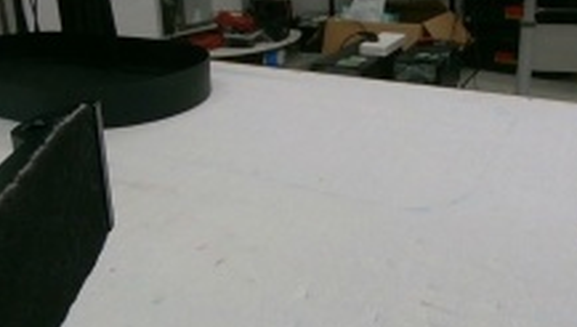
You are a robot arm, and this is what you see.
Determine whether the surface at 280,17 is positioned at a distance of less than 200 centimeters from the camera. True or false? False.
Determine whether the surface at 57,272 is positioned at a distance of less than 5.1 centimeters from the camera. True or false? False.
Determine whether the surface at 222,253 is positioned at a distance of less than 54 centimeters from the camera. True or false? True.
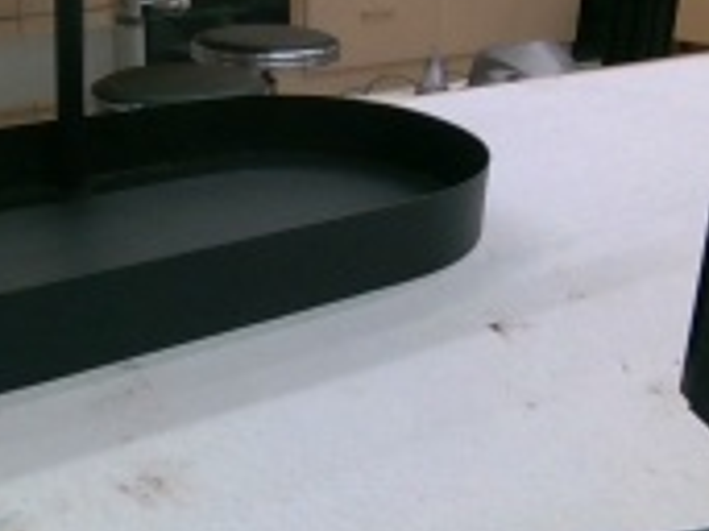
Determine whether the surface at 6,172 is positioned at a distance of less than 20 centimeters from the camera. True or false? False.
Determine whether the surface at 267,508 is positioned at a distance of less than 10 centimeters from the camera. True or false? False.
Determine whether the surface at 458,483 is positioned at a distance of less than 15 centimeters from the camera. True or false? False.
